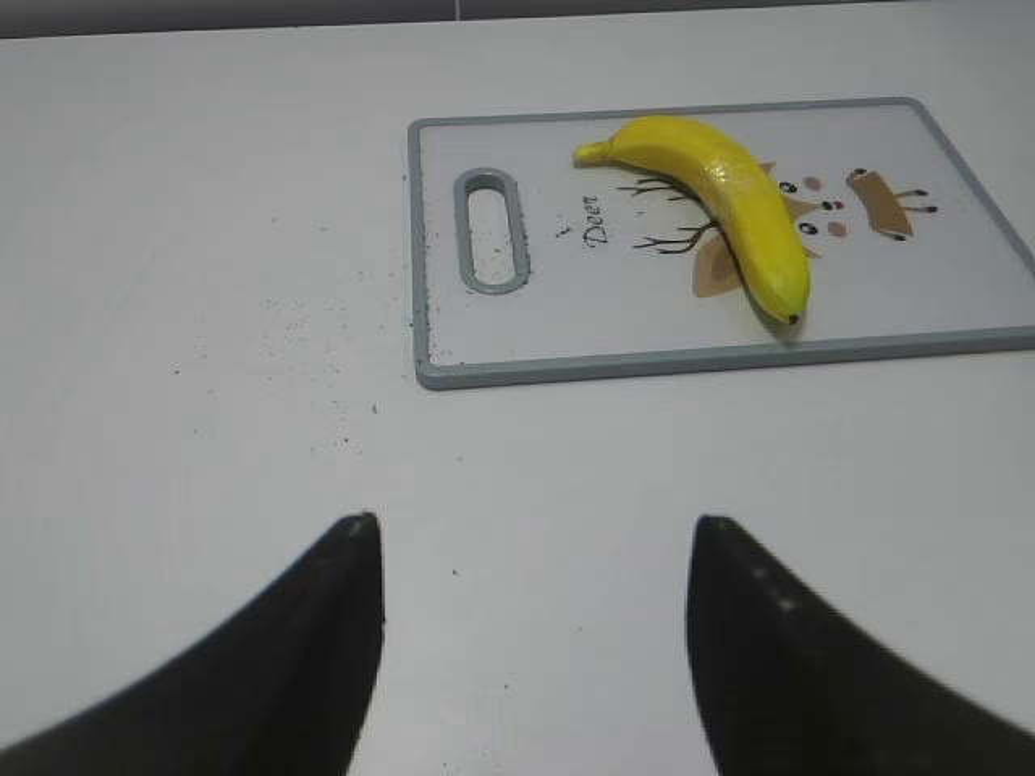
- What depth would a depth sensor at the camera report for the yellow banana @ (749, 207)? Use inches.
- Roughly 17.6 inches
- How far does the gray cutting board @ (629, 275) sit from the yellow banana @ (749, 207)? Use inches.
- Roughly 3.0 inches
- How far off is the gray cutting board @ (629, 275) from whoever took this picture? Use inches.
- Roughly 18.0 inches
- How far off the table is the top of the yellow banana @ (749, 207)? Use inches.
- Roughly 1.5 inches
